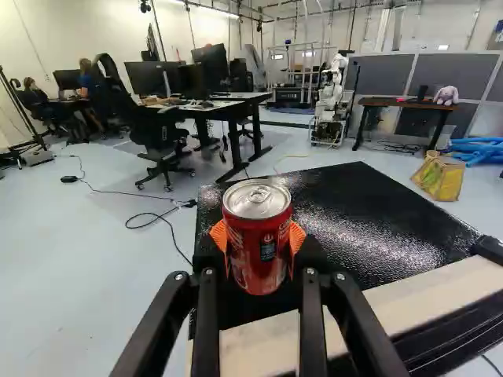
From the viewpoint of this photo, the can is 0.152 metres away.
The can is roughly 0.051 metres across.
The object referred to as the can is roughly 0.114 metres long.
